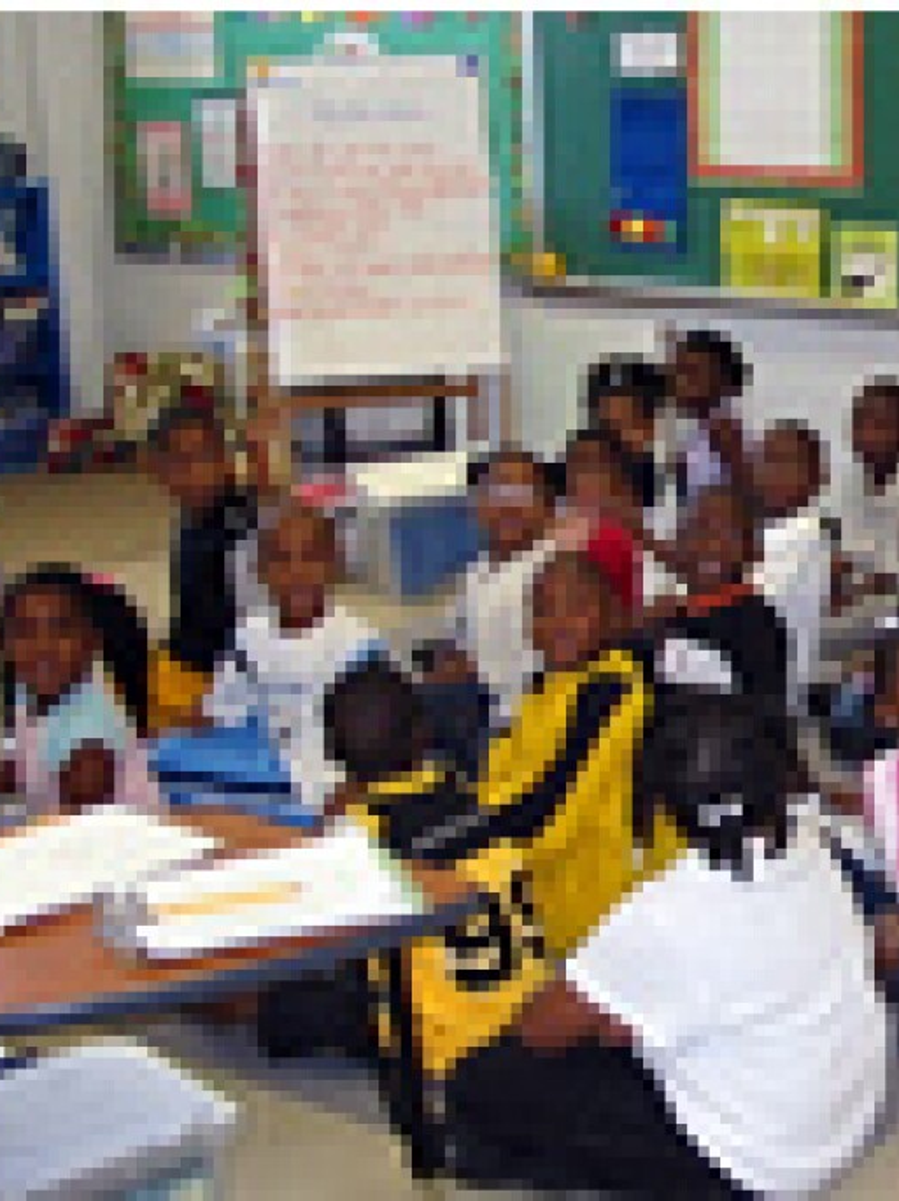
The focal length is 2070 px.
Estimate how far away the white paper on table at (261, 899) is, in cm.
215.6
